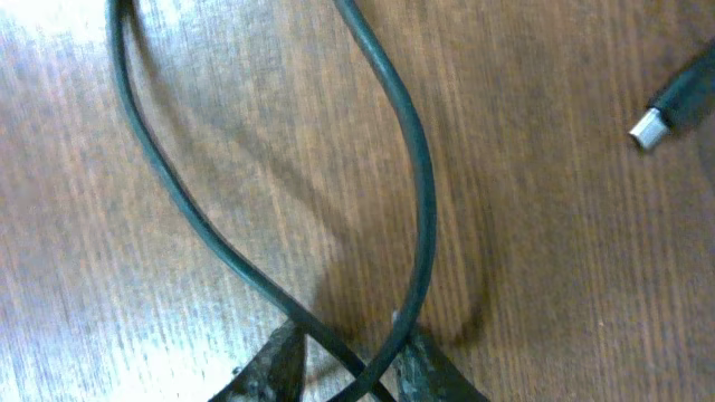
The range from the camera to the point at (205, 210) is 4.1 in.
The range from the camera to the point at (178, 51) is 4.0 in.
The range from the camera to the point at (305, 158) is 4.0 in.
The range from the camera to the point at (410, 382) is 3.4 in.
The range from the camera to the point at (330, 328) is 4.0 in.
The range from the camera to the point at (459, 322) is 3.9 in.
